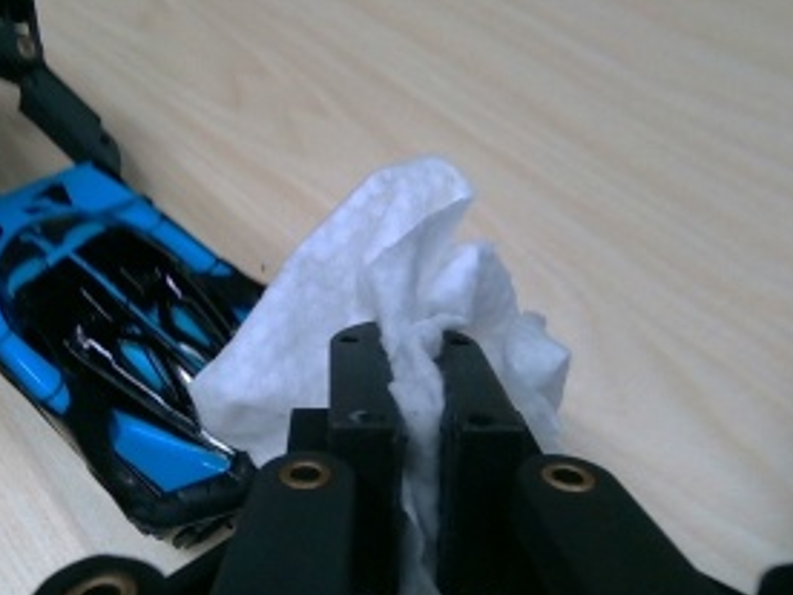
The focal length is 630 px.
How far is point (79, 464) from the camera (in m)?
0.170
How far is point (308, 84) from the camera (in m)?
0.259
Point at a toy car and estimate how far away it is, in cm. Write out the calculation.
Pixel: (93, 297)
Opposite edges: (47, 413), (219, 260)
Size in pixels = √((219 − 47)² + (413 − 260)²) = 230 px
True size ≈ 6.0 cm
Distance = focal length × true size / size in pixels = 630 × 6.0 / 230 = 16.4 cm
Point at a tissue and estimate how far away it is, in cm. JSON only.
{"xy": [380, 268], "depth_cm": 8.4}
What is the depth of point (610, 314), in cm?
18.6
